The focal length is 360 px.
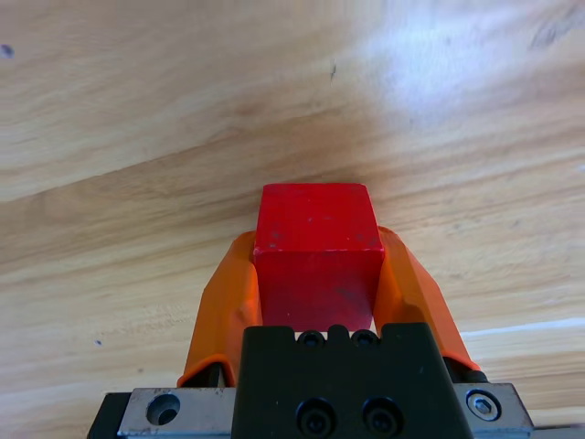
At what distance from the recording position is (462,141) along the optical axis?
0.134 metres

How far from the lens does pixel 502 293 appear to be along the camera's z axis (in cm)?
17.7

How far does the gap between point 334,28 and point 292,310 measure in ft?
0.309

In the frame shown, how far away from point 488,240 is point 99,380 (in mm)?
261

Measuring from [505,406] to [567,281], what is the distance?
13.4 cm

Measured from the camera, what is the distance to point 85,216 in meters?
0.166

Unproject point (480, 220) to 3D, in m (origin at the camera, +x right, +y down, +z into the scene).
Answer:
(0.081, -0.001, 0.154)

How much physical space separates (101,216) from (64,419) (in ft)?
0.731

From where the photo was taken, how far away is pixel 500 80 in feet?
0.398

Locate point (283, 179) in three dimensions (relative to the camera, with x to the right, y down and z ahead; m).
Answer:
(-0.003, -0.018, 0.149)

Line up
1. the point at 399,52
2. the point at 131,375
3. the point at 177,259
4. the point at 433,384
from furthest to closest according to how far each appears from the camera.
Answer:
1. the point at 131,375
2. the point at 177,259
3. the point at 399,52
4. the point at 433,384

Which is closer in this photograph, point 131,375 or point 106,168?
point 106,168

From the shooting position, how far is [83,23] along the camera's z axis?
0.392 feet

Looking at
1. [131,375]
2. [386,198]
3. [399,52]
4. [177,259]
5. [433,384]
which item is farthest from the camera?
[131,375]

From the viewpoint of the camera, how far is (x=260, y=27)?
0.117 meters

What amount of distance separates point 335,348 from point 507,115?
10.8cm

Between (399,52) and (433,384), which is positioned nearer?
(433,384)

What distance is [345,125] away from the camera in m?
0.134

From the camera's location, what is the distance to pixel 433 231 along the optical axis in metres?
0.159

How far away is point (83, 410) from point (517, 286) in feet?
1.021

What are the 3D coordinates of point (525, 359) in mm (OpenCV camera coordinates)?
(135, 80, 206)

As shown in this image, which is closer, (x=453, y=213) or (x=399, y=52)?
(x=399, y=52)

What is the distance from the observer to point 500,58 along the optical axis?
0.385 ft
